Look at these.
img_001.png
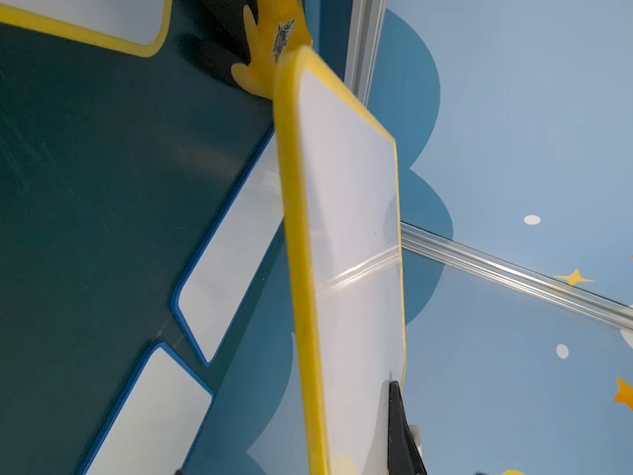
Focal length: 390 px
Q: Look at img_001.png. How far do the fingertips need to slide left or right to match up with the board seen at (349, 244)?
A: Right: 0.008 m
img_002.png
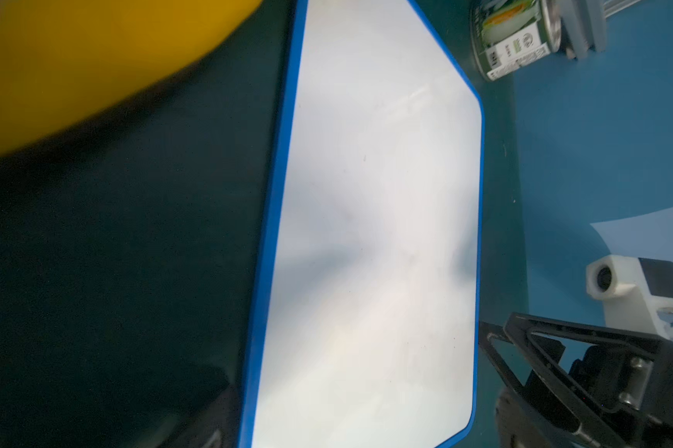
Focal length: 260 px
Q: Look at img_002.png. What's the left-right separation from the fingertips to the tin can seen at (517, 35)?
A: Right: 0.138 m
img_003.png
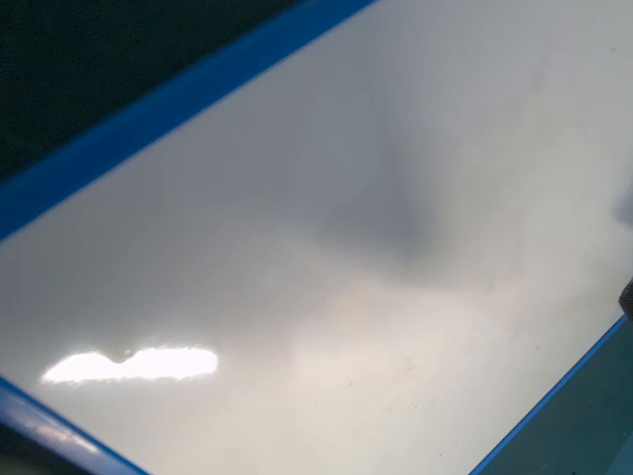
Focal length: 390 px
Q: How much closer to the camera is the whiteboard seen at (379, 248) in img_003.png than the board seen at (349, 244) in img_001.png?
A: 0.044 m
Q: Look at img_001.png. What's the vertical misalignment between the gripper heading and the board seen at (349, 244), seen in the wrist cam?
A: Up: 0.023 m
